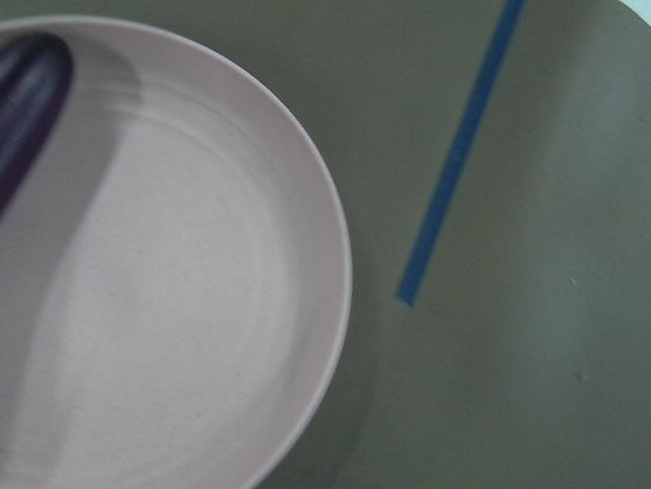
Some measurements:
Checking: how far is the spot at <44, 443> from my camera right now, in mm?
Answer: 217 mm.
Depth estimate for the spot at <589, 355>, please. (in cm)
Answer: 25.9 cm.
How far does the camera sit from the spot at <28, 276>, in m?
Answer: 0.227 m.
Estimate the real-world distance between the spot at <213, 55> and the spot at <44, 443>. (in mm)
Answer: 172 mm.
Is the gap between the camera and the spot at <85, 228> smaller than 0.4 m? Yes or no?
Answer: Yes.
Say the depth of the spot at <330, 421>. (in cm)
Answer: 23.6 cm.
